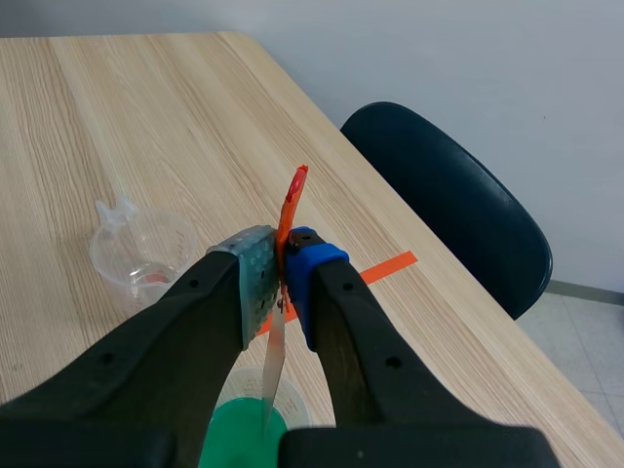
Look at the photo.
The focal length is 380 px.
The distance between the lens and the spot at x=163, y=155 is 22 in.
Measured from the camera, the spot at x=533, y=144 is 40 in away.
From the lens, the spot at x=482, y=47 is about 33 in away.
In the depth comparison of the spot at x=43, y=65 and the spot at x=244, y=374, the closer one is the spot at x=244, y=374.
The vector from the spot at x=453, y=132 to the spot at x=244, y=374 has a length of 34 in.
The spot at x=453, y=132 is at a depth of 40 in.
